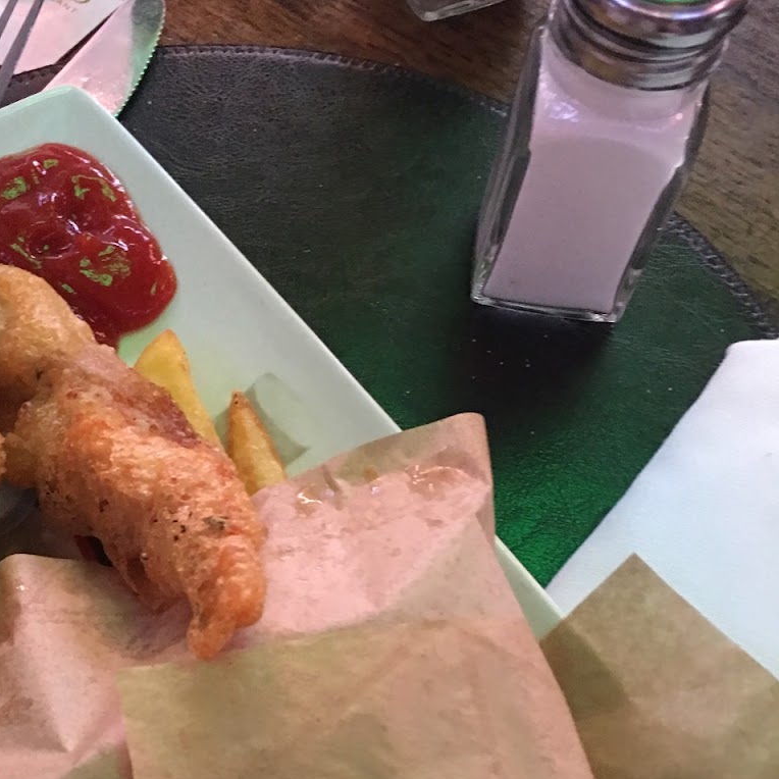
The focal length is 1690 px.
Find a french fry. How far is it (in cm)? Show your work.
Position in the image: (175, 380)
Edges: (151, 342), (216, 445)
Size in the image = √((216 - 151)² + (445 - 342)²) = 122 px
Actual size ≈ 3.1 cm
Depth = focal length × actual size / size in the image = 1690 × 3.1 / 122 = 42.9 cm
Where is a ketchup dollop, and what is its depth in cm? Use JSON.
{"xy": [64, 235], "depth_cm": 45.1}
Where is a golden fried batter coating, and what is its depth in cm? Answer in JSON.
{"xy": [89, 434], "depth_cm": 39.6}
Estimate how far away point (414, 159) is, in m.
0.504
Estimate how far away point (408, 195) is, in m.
0.498
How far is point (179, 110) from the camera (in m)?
0.508
